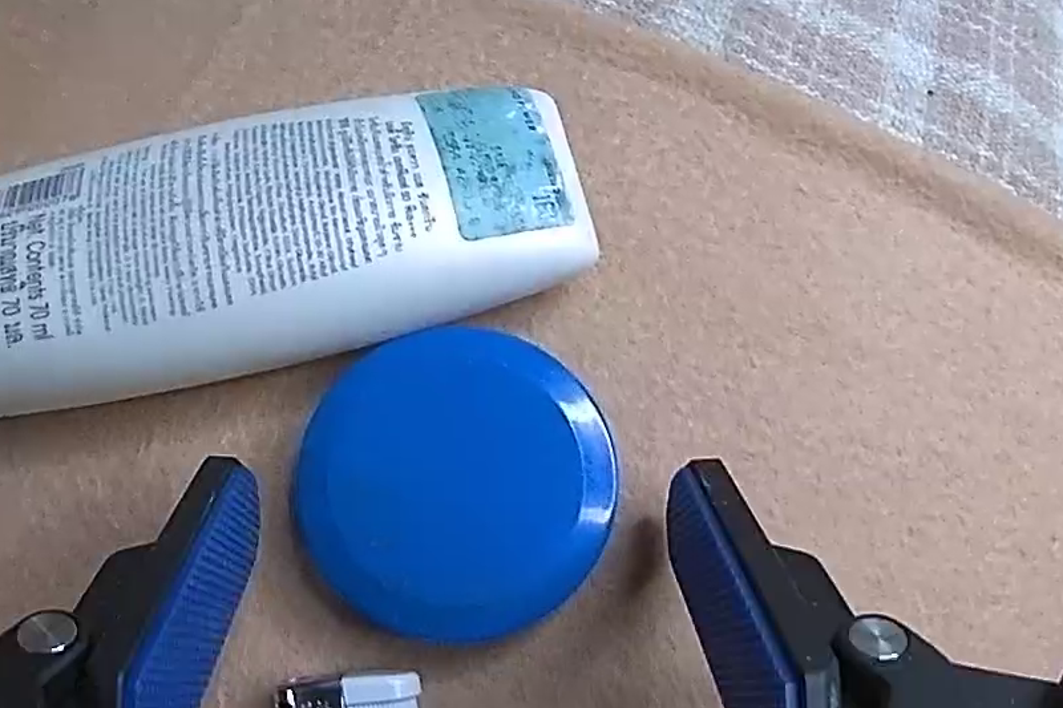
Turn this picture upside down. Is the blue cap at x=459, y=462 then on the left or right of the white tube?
left
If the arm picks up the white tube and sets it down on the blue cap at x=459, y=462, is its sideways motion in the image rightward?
yes
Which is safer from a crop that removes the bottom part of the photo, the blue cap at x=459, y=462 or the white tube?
the white tube
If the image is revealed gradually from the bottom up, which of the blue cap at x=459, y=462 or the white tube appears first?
the blue cap
